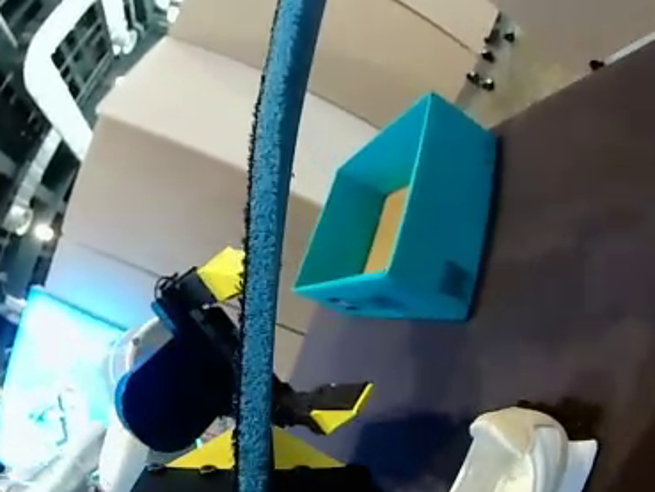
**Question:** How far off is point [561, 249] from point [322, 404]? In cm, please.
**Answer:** 32 cm

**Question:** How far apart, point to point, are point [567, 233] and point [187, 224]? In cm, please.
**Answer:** 170 cm

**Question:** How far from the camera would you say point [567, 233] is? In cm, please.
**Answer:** 37 cm

